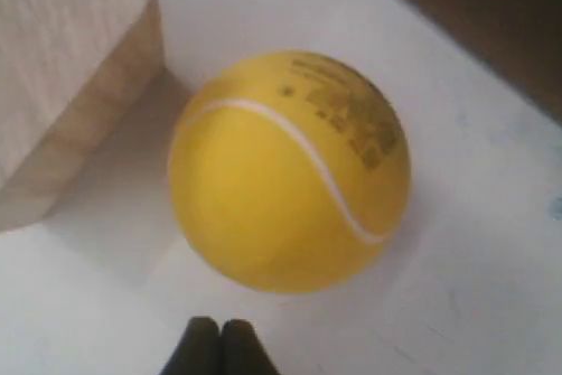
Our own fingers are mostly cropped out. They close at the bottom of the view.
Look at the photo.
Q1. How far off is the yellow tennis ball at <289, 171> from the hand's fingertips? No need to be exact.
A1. 45 mm

